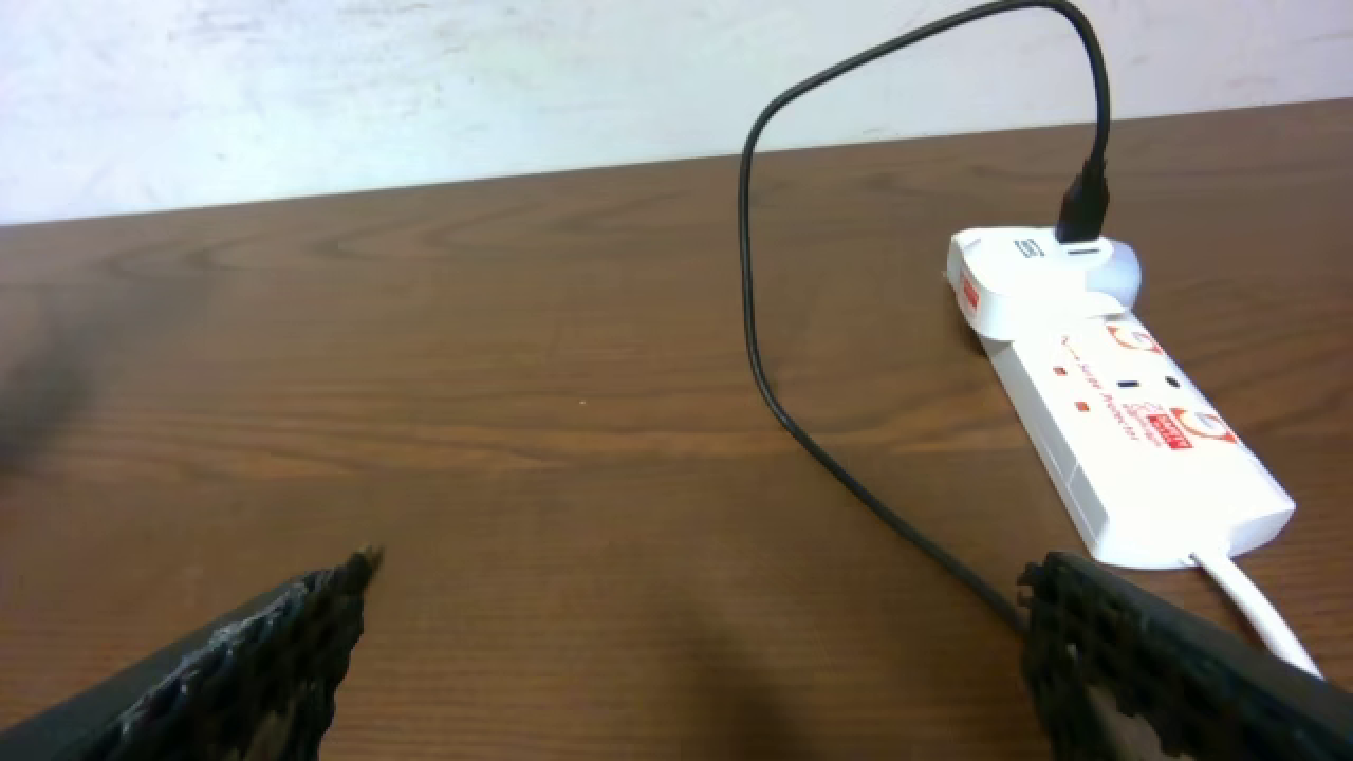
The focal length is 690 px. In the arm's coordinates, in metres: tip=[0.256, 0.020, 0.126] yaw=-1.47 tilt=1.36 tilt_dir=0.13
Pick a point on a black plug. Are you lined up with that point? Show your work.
Black plug: at (1087, 193)
Going straight down, the gripper lands: below the picture
Error right in the picture ≈ 0.169 m
Error up in the picture ≈ 0.221 m
Picture right, in the arm's axes = (cos(yaw), sin(yaw)) = (cos(-1.47), sin(-1.47)) = (0.101, -0.995)
Picture up, in the arm's axes = (-sin(yaw), cos(yaw)) = (0.995, 0.101)
Move = error right · picture right + error up · picture up = 0.169 · (0.101, -0.995) + 0.221 · (0.995, 0.101) = (0.237, -0.146) m
New position = tip + move = (0.256, 0.020) + (0.237, -0.146) = (0.493, -0.126) m
Distance to move = √(0.237² + (-0.146)²) = 0.278 m
Lined up (within 0.02 m)? 0.278 ≥ 0.02, so no
